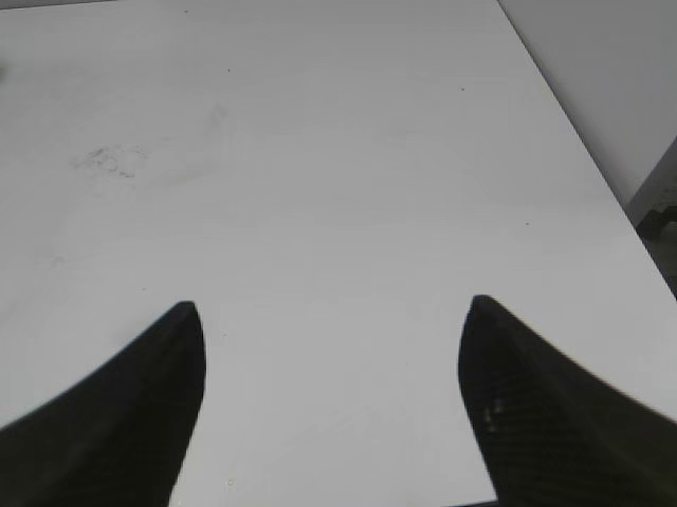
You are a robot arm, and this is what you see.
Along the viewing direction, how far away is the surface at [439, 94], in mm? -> Approx. 514 mm
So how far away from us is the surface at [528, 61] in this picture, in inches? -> Approx. 21.5 in
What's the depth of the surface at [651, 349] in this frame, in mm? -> Approx. 358 mm
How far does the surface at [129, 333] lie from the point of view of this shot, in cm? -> Approx. 36.0 cm
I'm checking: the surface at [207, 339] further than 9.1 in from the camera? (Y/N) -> Y
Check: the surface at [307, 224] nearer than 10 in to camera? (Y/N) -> N
